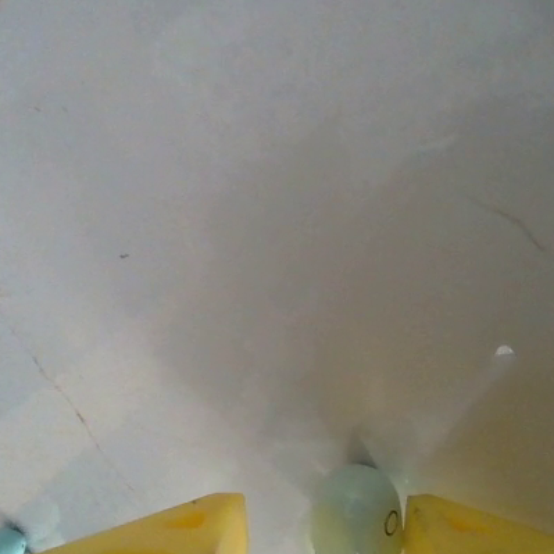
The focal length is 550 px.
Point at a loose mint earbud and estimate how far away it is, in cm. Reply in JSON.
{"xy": [357, 529], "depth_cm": 8.8}
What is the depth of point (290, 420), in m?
0.098
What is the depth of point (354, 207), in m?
0.071
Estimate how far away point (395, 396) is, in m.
0.084
